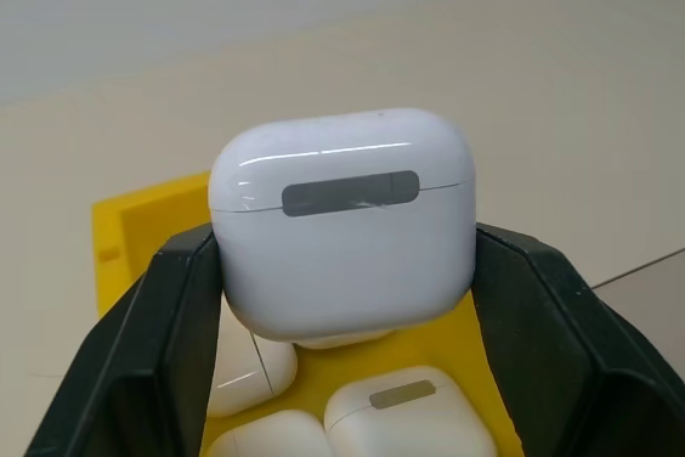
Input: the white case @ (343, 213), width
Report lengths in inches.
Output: 1.9
